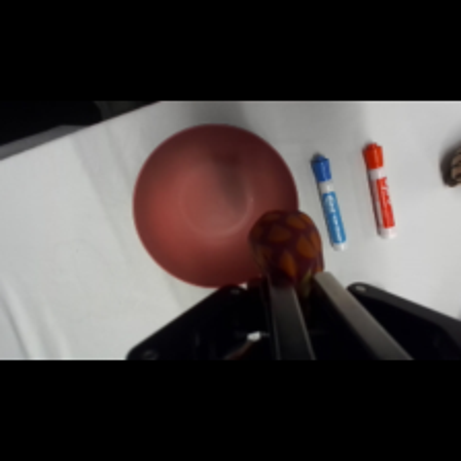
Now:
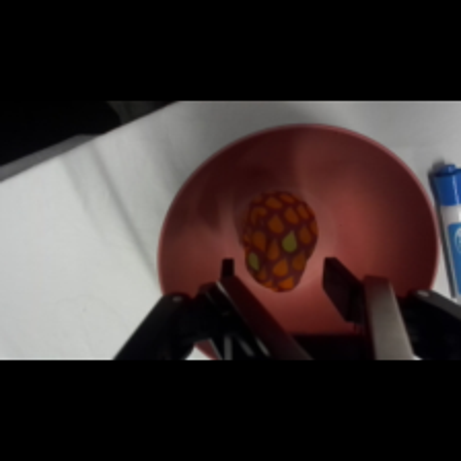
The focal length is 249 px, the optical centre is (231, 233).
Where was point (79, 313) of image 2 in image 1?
[75, 252]
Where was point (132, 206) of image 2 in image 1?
[119, 174]
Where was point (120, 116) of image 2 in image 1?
[102, 112]
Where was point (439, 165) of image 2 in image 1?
[316, 156]
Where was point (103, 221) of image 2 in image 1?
[98, 183]
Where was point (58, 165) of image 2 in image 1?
[68, 142]
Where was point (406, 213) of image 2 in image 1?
[285, 179]
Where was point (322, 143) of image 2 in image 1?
[235, 135]
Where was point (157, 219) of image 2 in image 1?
[136, 183]
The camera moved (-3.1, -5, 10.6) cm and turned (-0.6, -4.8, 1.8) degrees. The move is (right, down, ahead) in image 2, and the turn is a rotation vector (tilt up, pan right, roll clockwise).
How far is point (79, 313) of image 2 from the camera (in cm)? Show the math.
In image 1: (75, 252)
Lens distortion: small
Corrected for the turn = (75, 252) rotated by (0.6, 4.8, -1.8) degrees = (103, 253)
Parallax in y = 253 − 313 = -60 px
Pixels from centre = 253 − 233 = 20 px
Depth = (focal length × move down − pixels from centre × move ahead) / parallax = (249 × (-5) − 20 × 10.6) / (-60) = (-1245 − 212) / (-60) = -1457 / (-60) = 24.3 cm
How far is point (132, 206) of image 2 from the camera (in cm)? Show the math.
In image 1: (119, 174)
Lens distortion: small
Corrected for the turn = (119, 174) rotated by (0.6, 4.8, -1.8) degrees = (141, 176)
Parallax in y = 176 − 206 = -30 px
Pixels from centre = 176 − 233 = -57 px
Depth = (focal length × move down − pixels from centre × move ahead) / parallax = (249 × (-5) − (-57) × 10.6) / (-30) = (-1245 − (-604.2)) / (-30) = -640.8 / (-30) = 21.4 cm
